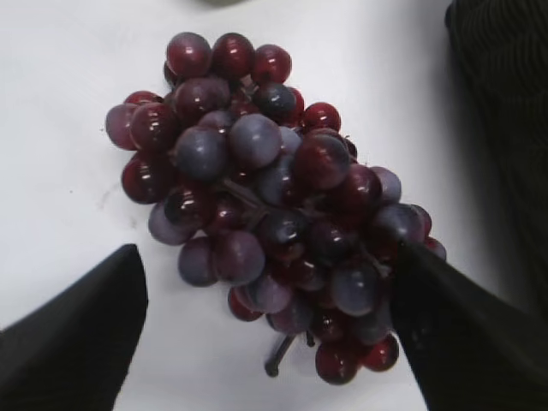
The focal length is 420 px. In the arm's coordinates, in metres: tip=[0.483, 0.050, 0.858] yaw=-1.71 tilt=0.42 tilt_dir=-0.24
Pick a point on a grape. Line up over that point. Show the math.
Grape: pixel (266, 205)
Where the gripper would land: (267, 263)
Offset right in the picture: about 0.000 m
Offset up in the picture: about 0.019 m
Picture right, in the arm's axes = (cos(yaw), sin(yaw)) = (cos(-1.71), sin(-1.71)) = (-0.139, -0.990)
Picture up, in the arm's axes = (-sin(yaw), cos(yaw)) = (0.990, -0.139)
Move = offset right * picture right + offset up * picture up = 0.000 * (-0.139, -0.990) + 0.019 * (0.990, -0.139) = (0.019, -0.003) m
Goal = tip + move = (0.483, 0.050) + (0.019, -0.003) = (0.502, 0.047) m
Distance to move = sqrt(0.019^2 + (-0.003)^2) = 0.019 m
Lined up before the move (within 0.02 m)? 0.019 < 0.02, so yes
